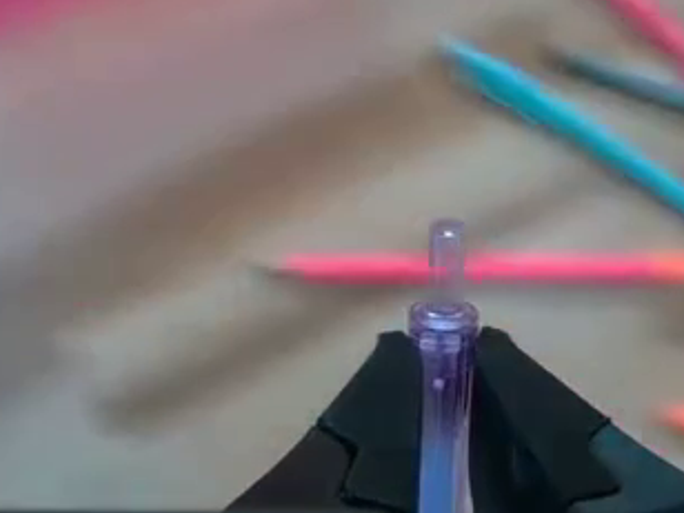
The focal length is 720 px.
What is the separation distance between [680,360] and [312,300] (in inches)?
6.03

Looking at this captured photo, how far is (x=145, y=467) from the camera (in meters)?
0.267

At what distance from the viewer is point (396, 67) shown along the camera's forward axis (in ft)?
0.972

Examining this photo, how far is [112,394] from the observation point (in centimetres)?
27.0

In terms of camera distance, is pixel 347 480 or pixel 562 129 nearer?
pixel 347 480

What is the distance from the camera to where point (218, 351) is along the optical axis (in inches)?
10.83

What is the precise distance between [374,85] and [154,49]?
89 millimetres

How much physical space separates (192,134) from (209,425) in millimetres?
112

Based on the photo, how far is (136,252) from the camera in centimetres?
27.8

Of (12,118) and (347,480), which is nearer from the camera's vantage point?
(347,480)

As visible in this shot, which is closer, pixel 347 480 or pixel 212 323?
pixel 347 480

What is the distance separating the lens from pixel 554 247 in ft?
0.954

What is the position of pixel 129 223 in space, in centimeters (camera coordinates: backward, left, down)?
(-27.9, 8.0, -1.3)

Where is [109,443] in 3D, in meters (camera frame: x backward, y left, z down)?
(-0.267, 0.084, 0.068)

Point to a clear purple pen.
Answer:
(443,285)

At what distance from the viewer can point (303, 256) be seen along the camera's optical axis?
28.2 centimetres

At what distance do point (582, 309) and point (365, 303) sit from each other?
0.089m

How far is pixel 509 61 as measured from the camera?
301 mm
